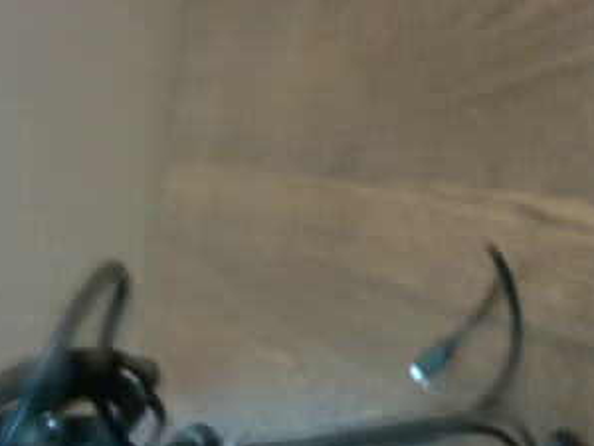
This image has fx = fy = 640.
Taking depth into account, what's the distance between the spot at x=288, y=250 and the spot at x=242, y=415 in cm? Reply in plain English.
They're about 17.9 cm apart.
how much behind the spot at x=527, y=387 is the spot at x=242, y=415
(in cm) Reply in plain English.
About 31.6 cm further away.
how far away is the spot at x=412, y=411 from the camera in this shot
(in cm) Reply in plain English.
Estimated at 42.5 cm.
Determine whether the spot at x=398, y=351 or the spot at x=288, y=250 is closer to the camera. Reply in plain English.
The closer one is the spot at x=398, y=351.
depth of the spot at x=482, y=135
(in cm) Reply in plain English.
Around 39.4 cm.
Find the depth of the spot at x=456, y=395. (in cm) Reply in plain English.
I'd say 39.0 cm.
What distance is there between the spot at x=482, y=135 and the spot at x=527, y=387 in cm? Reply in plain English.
Around 15.6 cm, point to point.
